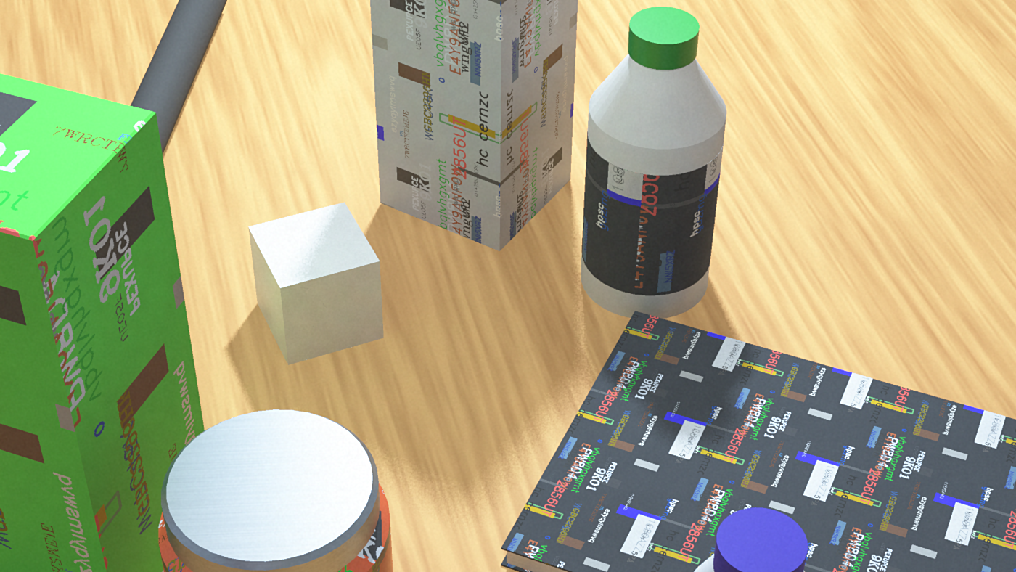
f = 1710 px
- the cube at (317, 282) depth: 74.9 centimeters.
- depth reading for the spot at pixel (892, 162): 89.2 centimeters.
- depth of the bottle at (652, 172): 74.2 centimeters.
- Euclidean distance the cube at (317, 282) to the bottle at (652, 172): 15.4 centimeters.
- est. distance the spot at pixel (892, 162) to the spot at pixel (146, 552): 44.8 centimeters.
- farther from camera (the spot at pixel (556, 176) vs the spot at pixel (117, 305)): The spot at pixel (556, 176).
